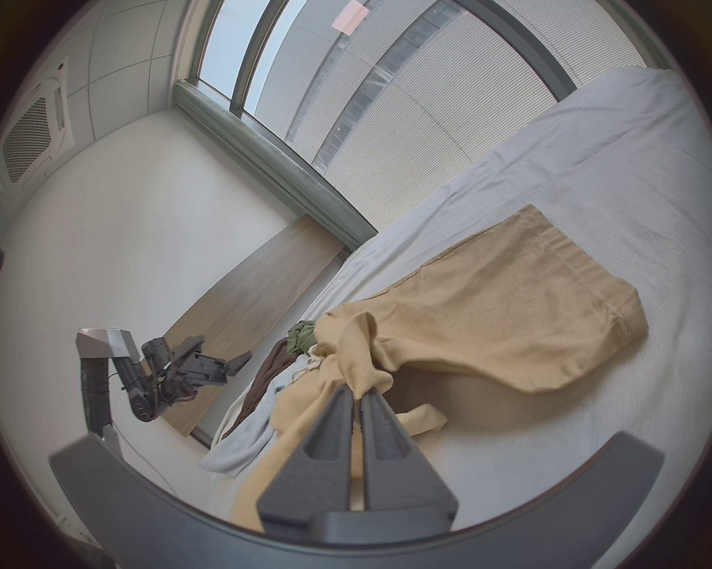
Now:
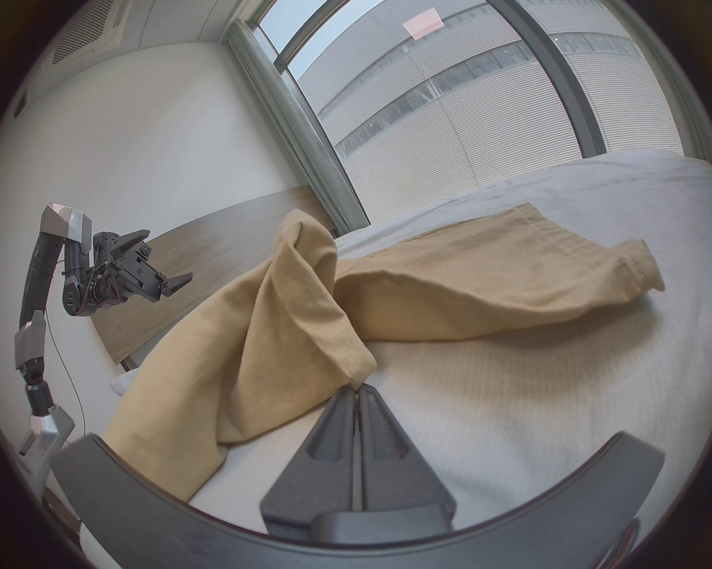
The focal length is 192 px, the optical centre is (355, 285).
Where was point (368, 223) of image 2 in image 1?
[375, 232]
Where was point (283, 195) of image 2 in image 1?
[288, 231]
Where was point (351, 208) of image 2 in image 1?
[353, 221]
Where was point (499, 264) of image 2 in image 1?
[522, 296]
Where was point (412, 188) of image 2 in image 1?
[406, 184]
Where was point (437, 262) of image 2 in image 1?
[469, 297]
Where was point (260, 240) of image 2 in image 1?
[282, 282]
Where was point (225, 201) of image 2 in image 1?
[237, 256]
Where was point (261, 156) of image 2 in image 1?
[253, 202]
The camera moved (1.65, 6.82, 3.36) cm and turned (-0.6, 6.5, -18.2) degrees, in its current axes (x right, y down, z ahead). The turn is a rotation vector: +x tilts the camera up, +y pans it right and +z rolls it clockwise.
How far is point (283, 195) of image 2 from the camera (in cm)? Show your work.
Same point in image 1: (288, 231)
Lens distortion: too large to triangulate
Depth by eye: about 115.2 cm
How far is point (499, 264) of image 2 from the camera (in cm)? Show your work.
Same point in image 1: (522, 296)
Lens distortion: too large to triangulate
Depth by eye: about 12.3 cm
